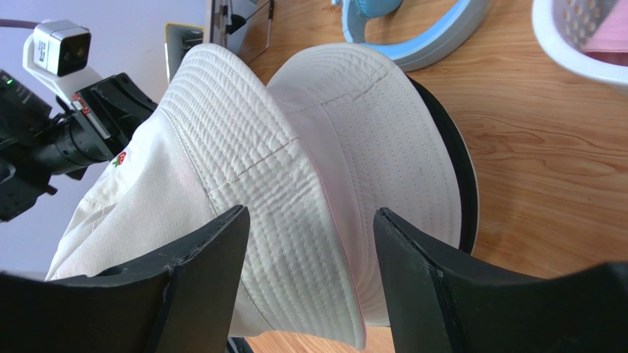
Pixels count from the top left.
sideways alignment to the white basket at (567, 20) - Right: 17.8 cm
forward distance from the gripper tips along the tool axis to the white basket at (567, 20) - 13.9 cm
